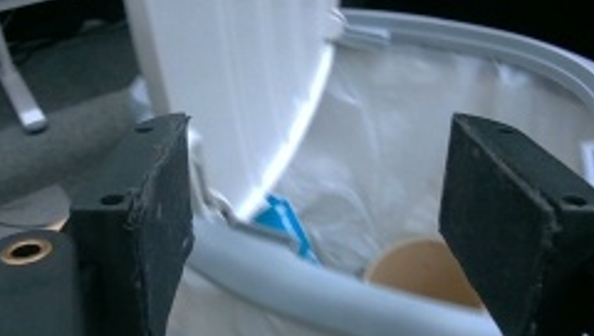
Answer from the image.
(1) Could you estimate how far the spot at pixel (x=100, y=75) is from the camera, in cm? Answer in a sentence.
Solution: The spot at pixel (x=100, y=75) appears at a camera distance of 198.9 centimeters.
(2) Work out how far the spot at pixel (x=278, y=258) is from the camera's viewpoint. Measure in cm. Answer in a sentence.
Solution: In this image, the depth of the spot at pixel (x=278, y=258) is roughly 15.4 centimeters.
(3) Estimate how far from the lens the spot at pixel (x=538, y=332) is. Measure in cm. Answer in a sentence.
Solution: In this image, the depth of the spot at pixel (x=538, y=332) is roughly 7.7 centimeters.
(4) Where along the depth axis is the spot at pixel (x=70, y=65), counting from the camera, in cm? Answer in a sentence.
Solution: The distance from the camera to the spot at pixel (x=70, y=65) is 203.7 centimeters.
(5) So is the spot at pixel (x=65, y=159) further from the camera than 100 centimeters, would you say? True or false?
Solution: True
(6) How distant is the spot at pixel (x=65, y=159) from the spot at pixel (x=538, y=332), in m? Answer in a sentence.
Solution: Measured in 3D, the distance from the spot at pixel (x=538, y=332) to the spot at pixel (x=65, y=159) is 1.697 meters.
